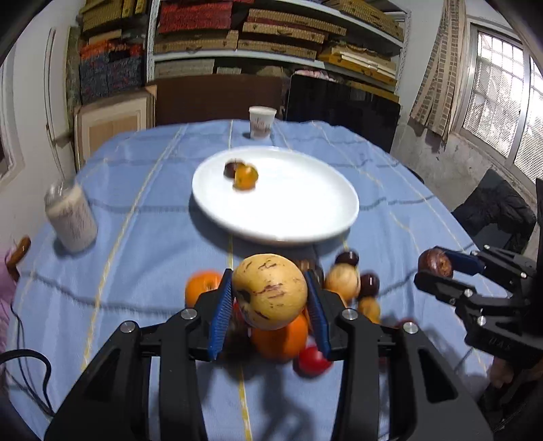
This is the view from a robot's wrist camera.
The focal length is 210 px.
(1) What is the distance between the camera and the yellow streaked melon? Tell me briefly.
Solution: Maybe 91 mm.
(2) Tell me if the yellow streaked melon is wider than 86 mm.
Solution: no
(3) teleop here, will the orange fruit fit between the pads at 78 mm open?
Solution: yes
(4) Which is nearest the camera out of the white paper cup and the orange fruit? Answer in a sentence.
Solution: It looks like the orange fruit is nearer.
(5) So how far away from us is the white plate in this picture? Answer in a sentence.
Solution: The white plate sits about 311 mm away.
